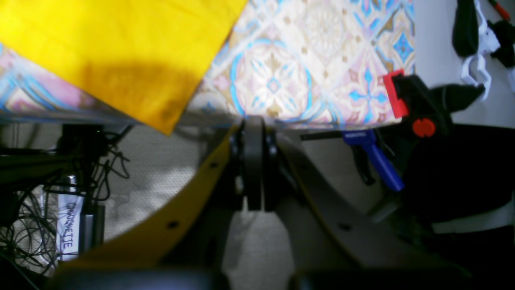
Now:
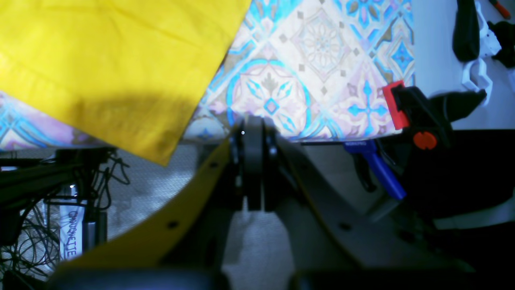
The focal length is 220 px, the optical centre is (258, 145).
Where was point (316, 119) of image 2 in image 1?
[317, 101]
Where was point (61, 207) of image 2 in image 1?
[59, 197]
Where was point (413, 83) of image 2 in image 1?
[414, 73]
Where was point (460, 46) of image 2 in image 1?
[459, 41]
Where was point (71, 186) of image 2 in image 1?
[71, 177]
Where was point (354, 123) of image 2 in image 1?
[354, 108]
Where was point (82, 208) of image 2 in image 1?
[80, 199]
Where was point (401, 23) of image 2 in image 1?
[402, 15]
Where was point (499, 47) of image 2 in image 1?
[498, 45]
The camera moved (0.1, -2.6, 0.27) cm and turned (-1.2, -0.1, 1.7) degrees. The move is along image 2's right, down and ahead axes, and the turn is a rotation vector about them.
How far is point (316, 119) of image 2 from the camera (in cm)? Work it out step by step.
In image 1: (317, 101)
Lens distortion: small
Corrected for the turn = (317, 101) rotated by (1.2, 0.1, -1.7) degrees = (316, 94)
Shift in y = 94 - 119 = -25 px
Pixels from centre = 94 - 145 = -51 px
Depth = (focal length * move down - pixels from centre * move ahead) / shift = (220 * (-2.6) - (-51) * 0.27) / (-25) = (-572 - (-13.77)) / (-25) = -558.23 / (-25) = 22.3 cm
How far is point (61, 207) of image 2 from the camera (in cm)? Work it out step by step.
In image 1: (59, 197)
Lens distortion: small
Corrected for the turn = (59, 197) rotated by (1.2, 0.1, -1.7) degrees = (62, 198)
Shift in y = 198 - 207 = -9 px, too small to triangulate
Depth ~ 69.4 cm
